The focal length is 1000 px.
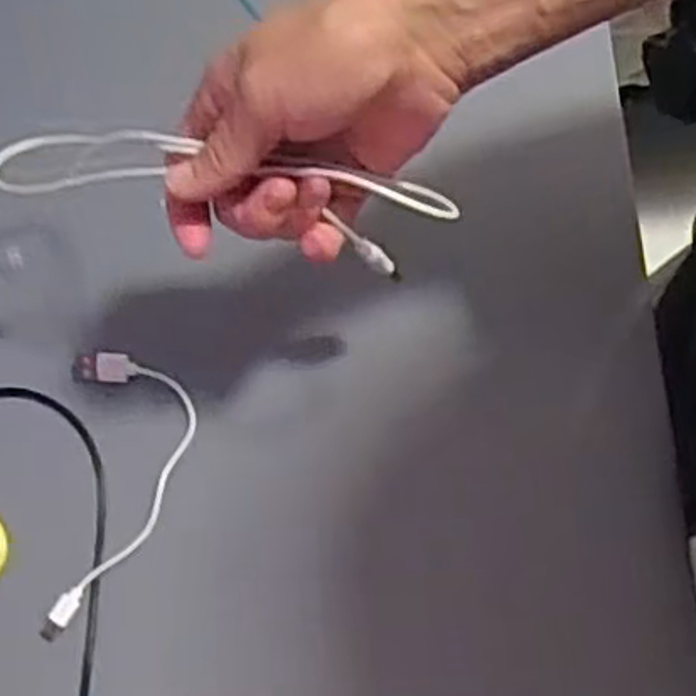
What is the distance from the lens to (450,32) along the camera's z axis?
36.6 cm

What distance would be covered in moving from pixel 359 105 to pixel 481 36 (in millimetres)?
49

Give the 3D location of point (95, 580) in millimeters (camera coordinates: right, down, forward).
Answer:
(-119, 112, 476)

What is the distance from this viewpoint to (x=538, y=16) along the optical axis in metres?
0.37

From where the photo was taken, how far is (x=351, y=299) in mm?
513

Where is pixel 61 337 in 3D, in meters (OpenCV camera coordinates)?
(-0.140, -0.002, 0.519)

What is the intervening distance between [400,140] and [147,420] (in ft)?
0.66

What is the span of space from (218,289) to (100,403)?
0.08 m

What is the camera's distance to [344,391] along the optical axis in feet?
1.64

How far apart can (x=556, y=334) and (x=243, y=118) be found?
196mm

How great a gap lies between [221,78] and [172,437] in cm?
18.5

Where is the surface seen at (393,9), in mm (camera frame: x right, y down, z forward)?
(17, -112, 360)

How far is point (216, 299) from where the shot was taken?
20.36 inches

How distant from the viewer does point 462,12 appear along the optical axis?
363mm

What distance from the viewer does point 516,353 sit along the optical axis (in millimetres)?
491

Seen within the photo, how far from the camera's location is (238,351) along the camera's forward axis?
511 mm

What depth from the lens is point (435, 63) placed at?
0.37m
